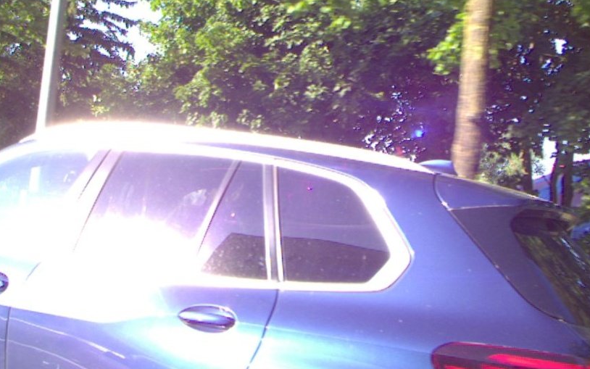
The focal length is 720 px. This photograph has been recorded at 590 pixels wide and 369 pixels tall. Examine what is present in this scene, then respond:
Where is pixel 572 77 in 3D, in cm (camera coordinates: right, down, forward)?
(472, -175, 1250)

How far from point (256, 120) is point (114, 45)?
1233 cm

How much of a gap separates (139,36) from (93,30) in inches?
276

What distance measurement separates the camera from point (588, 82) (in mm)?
12006

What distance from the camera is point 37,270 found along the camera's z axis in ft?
9.71

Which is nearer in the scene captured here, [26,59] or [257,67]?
[257,67]

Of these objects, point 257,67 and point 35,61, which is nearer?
point 257,67

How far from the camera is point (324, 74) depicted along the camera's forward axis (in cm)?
1598

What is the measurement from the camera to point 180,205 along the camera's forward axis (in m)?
2.68

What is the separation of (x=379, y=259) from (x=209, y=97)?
46.7ft

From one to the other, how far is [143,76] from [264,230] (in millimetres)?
19805

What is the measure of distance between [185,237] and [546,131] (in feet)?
35.6

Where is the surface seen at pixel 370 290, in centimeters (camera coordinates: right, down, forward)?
(23, 31, 219)

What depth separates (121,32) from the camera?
2778 centimetres

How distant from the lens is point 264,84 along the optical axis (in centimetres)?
1603

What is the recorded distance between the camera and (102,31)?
98.0 feet

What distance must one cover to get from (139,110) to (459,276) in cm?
1910

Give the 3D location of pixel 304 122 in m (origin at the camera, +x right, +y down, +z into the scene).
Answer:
(0.19, -1.34, 16.21)

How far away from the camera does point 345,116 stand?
550 inches

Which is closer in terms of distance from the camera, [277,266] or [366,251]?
[366,251]

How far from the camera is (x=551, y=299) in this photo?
6.73 ft

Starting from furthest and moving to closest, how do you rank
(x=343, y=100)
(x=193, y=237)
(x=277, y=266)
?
1. (x=343, y=100)
2. (x=193, y=237)
3. (x=277, y=266)

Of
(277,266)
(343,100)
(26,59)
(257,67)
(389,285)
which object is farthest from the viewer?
(26,59)
